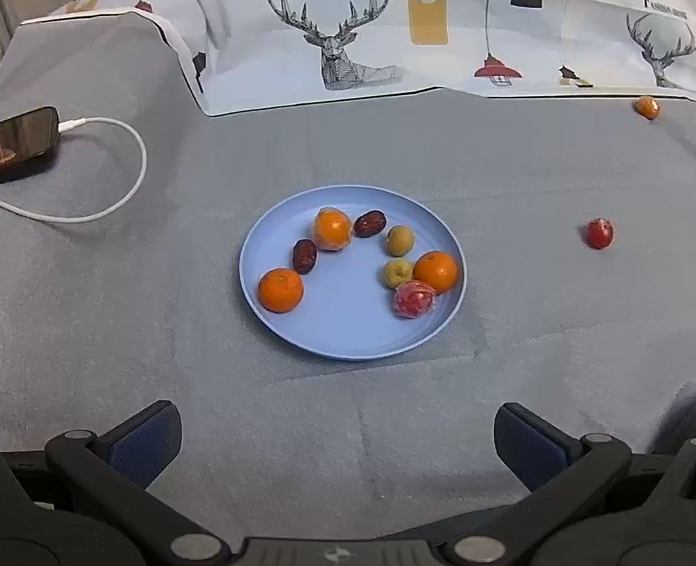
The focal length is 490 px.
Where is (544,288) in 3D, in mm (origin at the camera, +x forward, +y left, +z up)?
(432, -186, -5)

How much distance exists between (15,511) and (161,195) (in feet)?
1.360

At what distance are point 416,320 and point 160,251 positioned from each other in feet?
0.753

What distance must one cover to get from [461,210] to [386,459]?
0.276 m

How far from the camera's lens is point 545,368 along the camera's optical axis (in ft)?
1.239

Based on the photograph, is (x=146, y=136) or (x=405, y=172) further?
(x=405, y=172)

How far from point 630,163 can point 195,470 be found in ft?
2.058

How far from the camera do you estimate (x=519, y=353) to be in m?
0.389

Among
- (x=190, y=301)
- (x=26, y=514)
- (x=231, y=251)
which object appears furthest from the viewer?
(x=231, y=251)

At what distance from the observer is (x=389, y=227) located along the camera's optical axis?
0.467 m

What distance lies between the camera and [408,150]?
1.824 feet

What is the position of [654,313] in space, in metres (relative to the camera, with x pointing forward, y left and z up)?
(0.412, -0.305, -0.029)

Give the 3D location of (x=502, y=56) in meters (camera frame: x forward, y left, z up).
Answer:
(0.689, -0.248, 0.364)

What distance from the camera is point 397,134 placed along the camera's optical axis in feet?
1.889

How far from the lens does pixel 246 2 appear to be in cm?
59.8

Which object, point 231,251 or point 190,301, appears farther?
point 231,251

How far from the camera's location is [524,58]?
691mm

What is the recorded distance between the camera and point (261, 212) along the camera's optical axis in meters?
0.481

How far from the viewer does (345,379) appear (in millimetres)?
373

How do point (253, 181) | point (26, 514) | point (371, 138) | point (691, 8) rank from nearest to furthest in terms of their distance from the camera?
point (26, 514)
point (253, 181)
point (371, 138)
point (691, 8)

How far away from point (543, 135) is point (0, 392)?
64.3cm

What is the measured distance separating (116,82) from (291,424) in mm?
350
